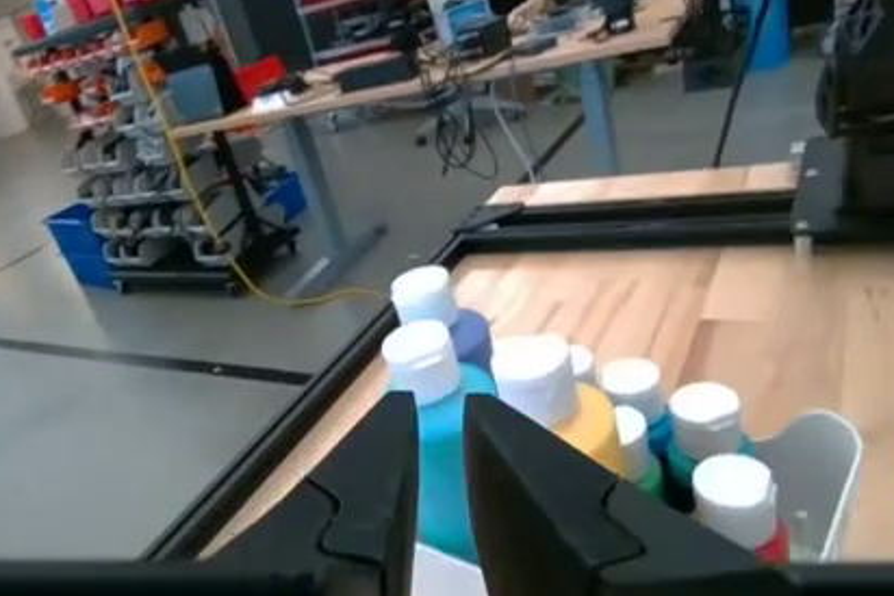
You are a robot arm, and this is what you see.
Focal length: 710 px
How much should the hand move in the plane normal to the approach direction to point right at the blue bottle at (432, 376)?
0.4 inches right / 2.4 inches down
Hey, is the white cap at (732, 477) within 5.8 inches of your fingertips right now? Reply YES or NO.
NO
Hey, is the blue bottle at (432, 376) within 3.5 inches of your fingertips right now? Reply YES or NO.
NO
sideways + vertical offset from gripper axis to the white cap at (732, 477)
4.6 inches right / 3.4 inches down
